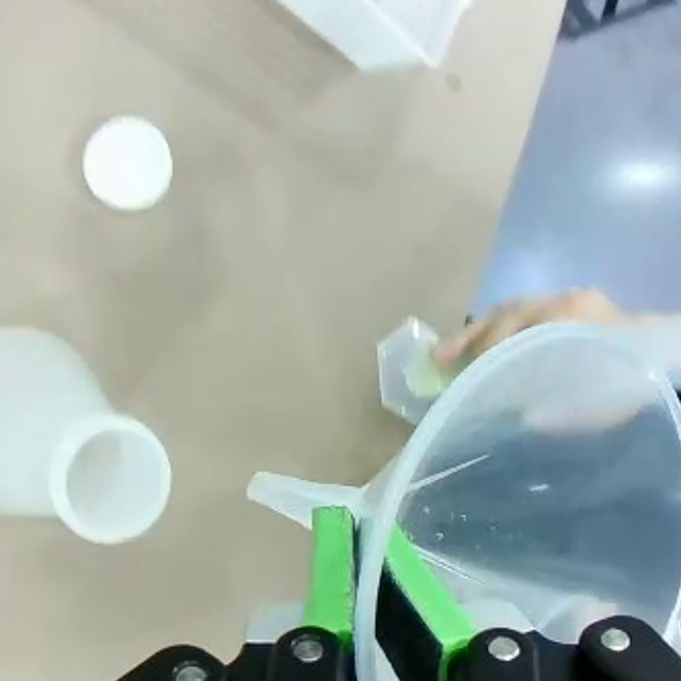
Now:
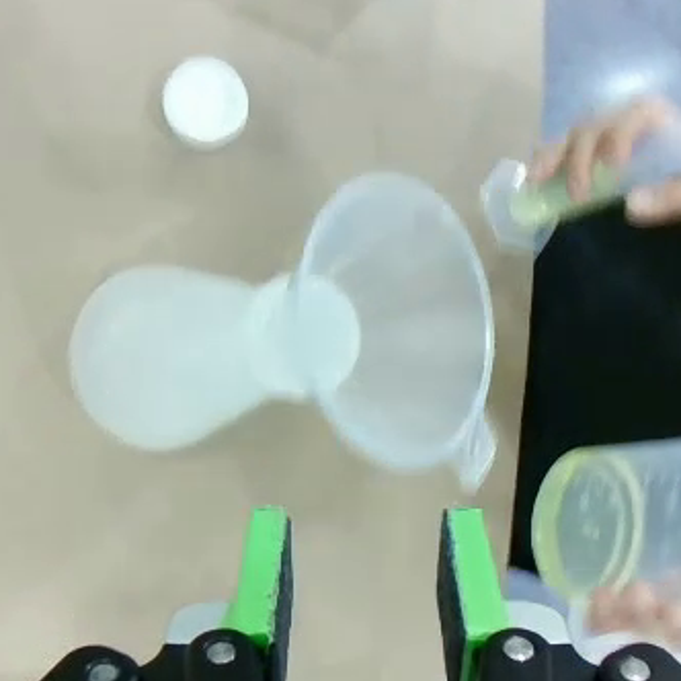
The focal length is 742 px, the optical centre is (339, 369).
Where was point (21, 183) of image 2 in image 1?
out of view
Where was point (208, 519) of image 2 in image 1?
[38, 583]
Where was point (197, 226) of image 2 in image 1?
[90, 293]
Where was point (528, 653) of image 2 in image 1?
on the gripper
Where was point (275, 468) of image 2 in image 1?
[117, 547]
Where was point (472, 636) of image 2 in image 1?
on the gripper
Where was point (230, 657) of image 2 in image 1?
on the gripper
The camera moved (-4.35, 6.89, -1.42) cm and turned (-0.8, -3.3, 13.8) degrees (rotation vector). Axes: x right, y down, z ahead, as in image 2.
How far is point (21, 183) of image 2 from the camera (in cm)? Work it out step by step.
Same point in image 1: out of view, so can't triangulate
Depth by eye ≈ 37.4 cm
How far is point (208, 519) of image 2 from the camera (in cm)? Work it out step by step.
Same point in image 1: (38, 583)
Lens distortion: too large to triangulate
Depth by eye ≈ 43.1 cm
